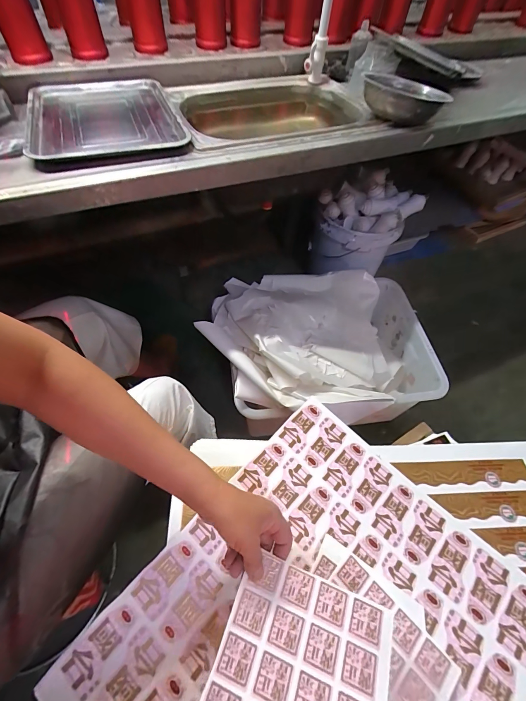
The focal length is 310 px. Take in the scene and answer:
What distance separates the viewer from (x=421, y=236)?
4.900 feet

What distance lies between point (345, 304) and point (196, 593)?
82.2 cm

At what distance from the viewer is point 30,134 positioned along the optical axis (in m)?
0.61

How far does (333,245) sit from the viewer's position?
111.4 centimetres

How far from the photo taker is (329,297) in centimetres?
99.4

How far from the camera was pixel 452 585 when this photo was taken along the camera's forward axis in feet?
1.41

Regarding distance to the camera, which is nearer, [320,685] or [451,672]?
[320,685]

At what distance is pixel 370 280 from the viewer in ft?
3.35

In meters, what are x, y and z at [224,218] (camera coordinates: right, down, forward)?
(-0.171, -0.584, 1.395)

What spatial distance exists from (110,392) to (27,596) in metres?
0.23

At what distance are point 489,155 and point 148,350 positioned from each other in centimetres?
189.0

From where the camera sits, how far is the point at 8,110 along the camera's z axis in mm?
633

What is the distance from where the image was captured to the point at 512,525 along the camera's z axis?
47.3cm

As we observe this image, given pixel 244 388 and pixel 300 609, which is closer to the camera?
pixel 300 609

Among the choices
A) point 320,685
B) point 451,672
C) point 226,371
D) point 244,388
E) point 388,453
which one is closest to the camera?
point 320,685

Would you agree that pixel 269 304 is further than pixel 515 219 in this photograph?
No

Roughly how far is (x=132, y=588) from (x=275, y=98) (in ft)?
3.79

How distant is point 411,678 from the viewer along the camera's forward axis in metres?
0.37

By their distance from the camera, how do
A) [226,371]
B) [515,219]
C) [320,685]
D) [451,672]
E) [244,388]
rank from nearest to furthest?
[320,685] < [451,672] < [244,388] < [226,371] < [515,219]

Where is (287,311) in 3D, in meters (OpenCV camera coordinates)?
(0.065, -0.105, 0.834)

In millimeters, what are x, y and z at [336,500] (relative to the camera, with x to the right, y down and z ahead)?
(111, 228, 478)

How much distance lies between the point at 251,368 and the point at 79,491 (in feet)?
1.41

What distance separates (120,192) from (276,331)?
1.418 ft
